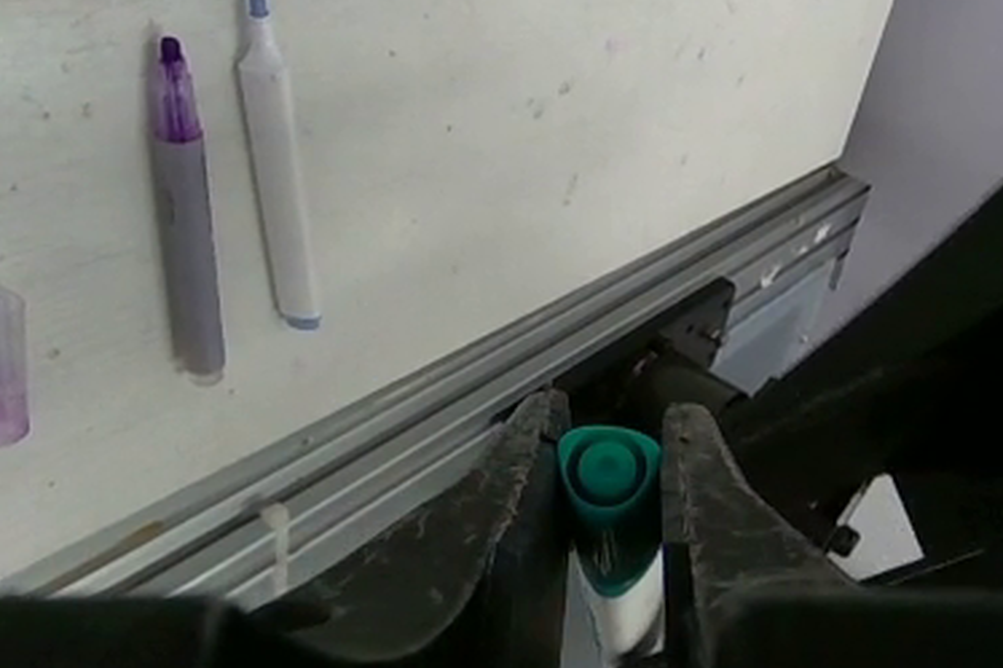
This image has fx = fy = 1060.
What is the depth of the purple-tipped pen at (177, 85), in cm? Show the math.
Real span: about 2.5 cm
Endpoints: (177, 38), (177, 140)
Span in pixels = 140 - 38 = 102 px
Distance = focal length * real span / span in pixels = 1060 * 2.5 / 102 = 26.0 cm
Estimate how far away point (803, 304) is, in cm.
79.8
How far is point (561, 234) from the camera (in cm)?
45.2
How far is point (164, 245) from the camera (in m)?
0.278
